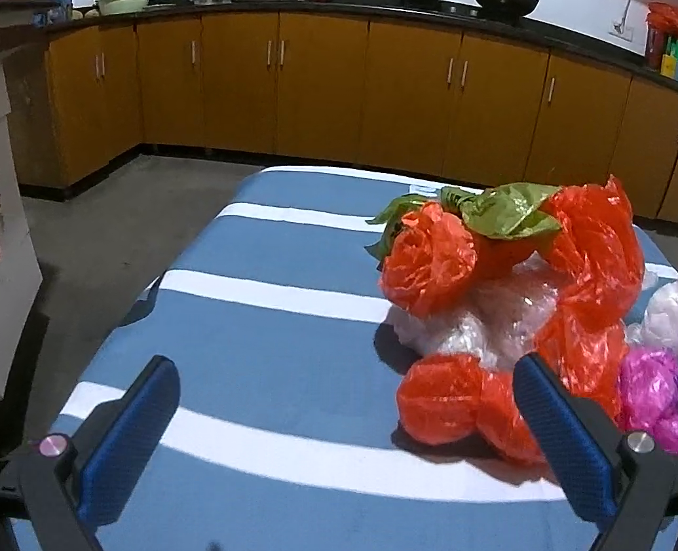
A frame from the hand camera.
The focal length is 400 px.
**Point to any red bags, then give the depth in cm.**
x=576, y=266, 21 centimeters

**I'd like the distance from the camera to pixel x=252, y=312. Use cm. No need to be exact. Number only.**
29

